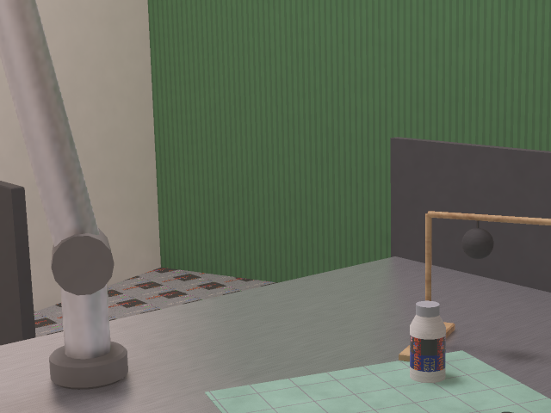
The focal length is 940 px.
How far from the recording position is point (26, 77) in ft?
3.773

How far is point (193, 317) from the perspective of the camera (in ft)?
4.978

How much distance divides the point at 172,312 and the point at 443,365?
51.1cm

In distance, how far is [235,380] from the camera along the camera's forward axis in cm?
123.1

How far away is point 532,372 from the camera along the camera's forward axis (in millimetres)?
1235

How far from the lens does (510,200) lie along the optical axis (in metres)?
1.646

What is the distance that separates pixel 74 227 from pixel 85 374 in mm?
190

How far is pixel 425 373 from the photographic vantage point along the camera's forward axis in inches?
47.29

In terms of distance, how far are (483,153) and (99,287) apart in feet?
2.588

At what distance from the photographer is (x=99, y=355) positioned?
4.042 feet

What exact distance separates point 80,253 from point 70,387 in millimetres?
177

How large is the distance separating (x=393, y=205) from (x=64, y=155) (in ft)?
2.824

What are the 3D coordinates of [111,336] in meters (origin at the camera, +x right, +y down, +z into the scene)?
(-0.249, 0.198, 1.427)

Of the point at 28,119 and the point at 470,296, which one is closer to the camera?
the point at 28,119

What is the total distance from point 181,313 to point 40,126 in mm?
484

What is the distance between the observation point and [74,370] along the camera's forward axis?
1.206 metres

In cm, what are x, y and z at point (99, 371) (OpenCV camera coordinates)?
(-22.7, 21.2, 121.1)

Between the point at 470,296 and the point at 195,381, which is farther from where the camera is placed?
the point at 470,296

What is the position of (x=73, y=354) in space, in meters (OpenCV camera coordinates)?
(-0.263, 0.193, 1.227)

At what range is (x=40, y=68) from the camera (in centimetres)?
115.5

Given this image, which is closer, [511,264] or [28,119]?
[28,119]
